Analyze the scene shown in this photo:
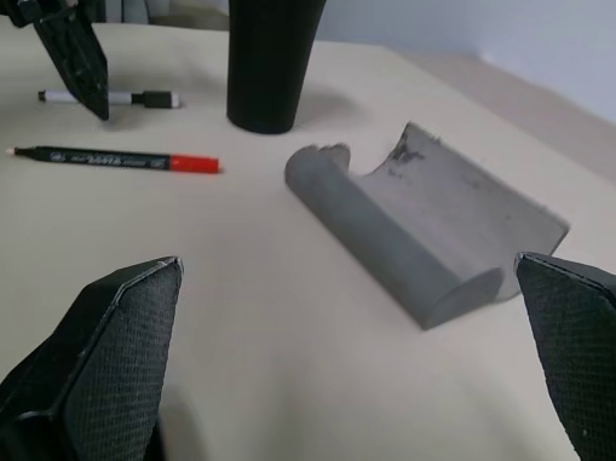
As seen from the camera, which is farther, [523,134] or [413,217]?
[523,134]

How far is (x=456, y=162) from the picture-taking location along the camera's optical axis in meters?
0.35

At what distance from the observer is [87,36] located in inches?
13.35

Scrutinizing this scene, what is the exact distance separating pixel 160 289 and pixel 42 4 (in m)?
0.31

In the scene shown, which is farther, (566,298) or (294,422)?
(294,422)

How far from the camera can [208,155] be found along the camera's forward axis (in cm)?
37.6

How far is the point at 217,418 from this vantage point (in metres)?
0.19

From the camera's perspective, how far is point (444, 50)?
0.87m

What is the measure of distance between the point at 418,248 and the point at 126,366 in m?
0.21

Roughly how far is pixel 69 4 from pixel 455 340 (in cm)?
32.4

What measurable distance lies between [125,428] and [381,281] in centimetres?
21.6

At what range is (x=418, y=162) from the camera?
37.0 centimetres

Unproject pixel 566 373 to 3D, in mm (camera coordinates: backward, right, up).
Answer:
(-81, 44, -24)

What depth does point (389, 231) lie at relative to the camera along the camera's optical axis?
0.28m

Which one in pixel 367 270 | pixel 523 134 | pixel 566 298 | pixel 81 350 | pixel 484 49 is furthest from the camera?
pixel 484 49

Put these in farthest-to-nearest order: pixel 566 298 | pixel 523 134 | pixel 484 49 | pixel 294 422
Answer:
pixel 484 49 > pixel 523 134 > pixel 294 422 > pixel 566 298

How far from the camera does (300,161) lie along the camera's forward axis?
1.072ft

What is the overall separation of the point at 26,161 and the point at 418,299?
0.899 feet

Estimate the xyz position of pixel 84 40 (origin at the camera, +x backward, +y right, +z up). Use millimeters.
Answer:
(-336, -157, 133)

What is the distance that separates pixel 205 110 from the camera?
0.45 metres

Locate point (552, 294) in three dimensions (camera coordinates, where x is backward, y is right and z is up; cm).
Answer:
(-8.8, 4.5, -1.2)

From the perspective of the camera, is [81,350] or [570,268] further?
[570,268]

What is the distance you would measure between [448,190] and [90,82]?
0.27m
